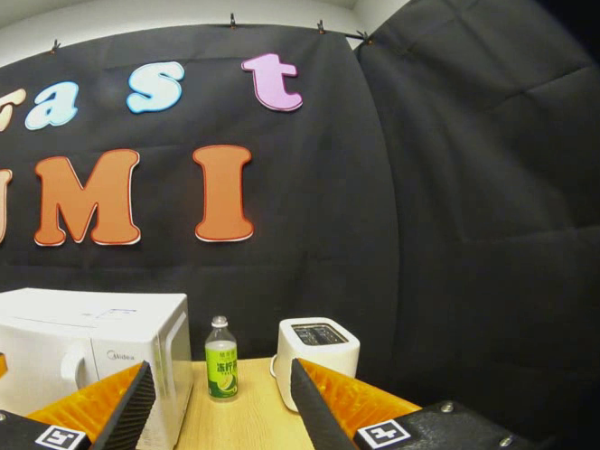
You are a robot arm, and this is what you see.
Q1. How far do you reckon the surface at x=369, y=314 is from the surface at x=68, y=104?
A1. About 1187 mm.

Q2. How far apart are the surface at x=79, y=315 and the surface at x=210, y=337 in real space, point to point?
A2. Close to 249 mm.

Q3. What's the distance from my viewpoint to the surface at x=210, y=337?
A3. The camera is 472 mm from the surface at x=210, y=337.

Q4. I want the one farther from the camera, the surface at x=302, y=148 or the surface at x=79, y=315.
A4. Farther: the surface at x=302, y=148

